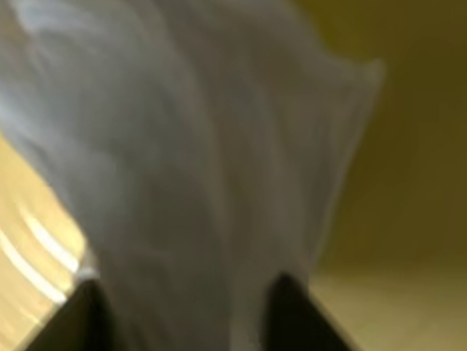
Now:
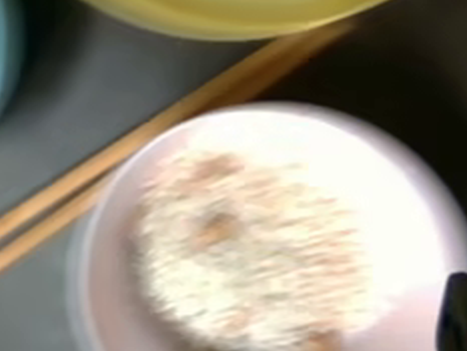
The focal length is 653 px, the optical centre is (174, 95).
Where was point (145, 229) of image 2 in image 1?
out of view
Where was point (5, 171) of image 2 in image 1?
out of view
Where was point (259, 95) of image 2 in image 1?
out of view
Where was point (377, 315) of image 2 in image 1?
out of view
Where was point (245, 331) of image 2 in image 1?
out of view
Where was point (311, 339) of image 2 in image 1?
out of view
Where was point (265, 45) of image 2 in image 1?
out of view
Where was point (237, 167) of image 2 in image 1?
out of view
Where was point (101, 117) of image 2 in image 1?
out of view
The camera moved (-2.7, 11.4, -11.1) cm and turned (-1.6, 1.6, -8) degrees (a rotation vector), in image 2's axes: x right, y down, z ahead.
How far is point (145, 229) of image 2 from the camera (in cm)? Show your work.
Match in image 1: out of view, so can't triangulate
Depth by eye: about 23.8 cm
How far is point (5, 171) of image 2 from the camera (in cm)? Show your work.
Match in image 1: out of view, so can't triangulate
Depth by eye: about 26.0 cm
